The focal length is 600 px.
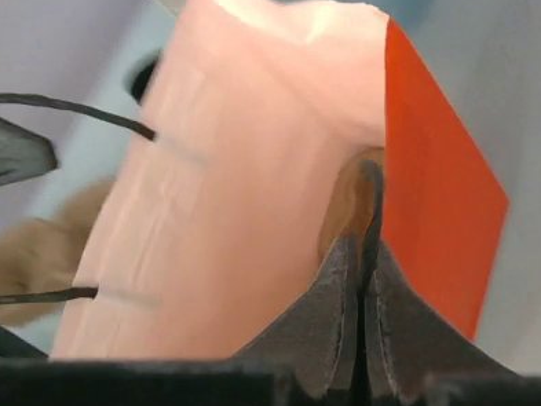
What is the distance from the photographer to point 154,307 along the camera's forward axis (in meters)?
0.255

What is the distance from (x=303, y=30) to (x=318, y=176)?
0.238ft

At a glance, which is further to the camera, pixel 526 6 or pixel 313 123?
pixel 526 6

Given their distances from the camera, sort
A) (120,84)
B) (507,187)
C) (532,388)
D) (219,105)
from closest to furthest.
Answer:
(532,388)
(219,105)
(507,187)
(120,84)

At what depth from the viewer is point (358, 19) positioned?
247 millimetres

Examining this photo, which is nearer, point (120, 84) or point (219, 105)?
point (219, 105)

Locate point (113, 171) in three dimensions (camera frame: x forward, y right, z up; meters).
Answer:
(0.784, -0.193, 0.041)

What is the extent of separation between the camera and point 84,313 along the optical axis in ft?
0.779

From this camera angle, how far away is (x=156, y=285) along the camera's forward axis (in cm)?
25.7

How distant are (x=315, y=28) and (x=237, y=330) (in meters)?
0.141

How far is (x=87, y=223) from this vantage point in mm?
690

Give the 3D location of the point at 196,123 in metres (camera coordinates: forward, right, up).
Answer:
(0.267, -0.031, 0.035)

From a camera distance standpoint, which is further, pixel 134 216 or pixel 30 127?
pixel 30 127

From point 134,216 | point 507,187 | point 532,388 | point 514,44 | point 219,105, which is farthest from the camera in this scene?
point 514,44

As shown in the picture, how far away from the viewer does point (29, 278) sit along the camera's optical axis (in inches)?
28.05

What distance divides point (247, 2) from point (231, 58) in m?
0.026

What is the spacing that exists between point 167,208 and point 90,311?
0.051 m

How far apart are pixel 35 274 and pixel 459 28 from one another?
0.527 meters

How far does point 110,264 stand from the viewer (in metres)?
0.245

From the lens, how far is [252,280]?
284mm

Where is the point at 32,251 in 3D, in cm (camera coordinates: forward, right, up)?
(70.2, -25.7, -5.2)

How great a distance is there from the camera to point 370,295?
0.338ft

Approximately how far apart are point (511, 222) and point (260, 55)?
315 millimetres
